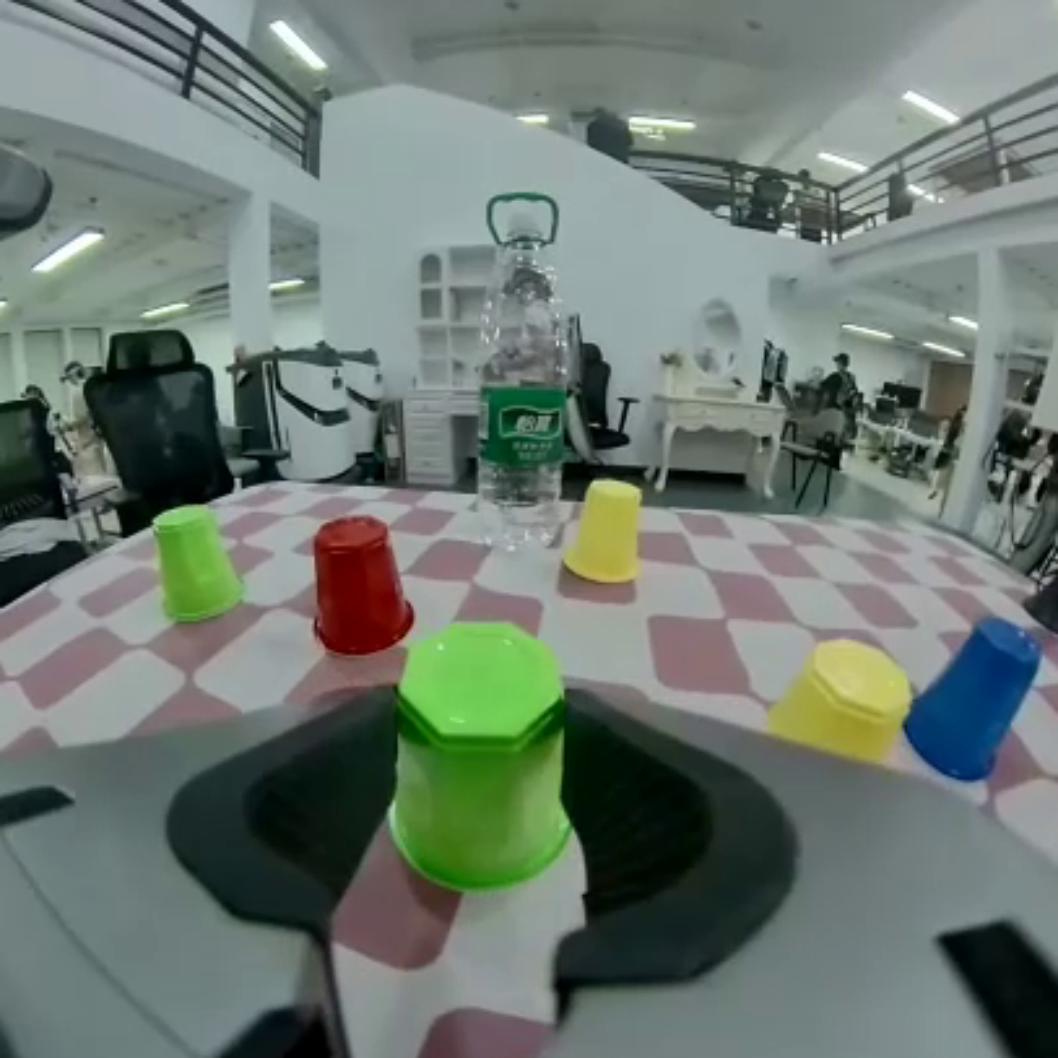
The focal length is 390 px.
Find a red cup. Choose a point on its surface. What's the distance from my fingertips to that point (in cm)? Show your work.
Where the fingertips would meet: at (457, 688), depth: about 10.7 cm
Red cup: at (357, 580), depth: about 23.8 cm
Forward = object depth - fingertip depth = 23.8 - 10.7 = 13.1 cm
Right of the fingertips: about -7.1 cm
Down from the fingertips: about -0.4 cm
Total distance = sqrt(forward^2 + right^2 + down^2) = sqrt(13.1^2 + (-7.1)^2 + (-0.4)^2) = 14.9 cm
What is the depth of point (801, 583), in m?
0.32
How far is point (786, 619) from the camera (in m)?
0.27
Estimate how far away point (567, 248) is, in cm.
279.8
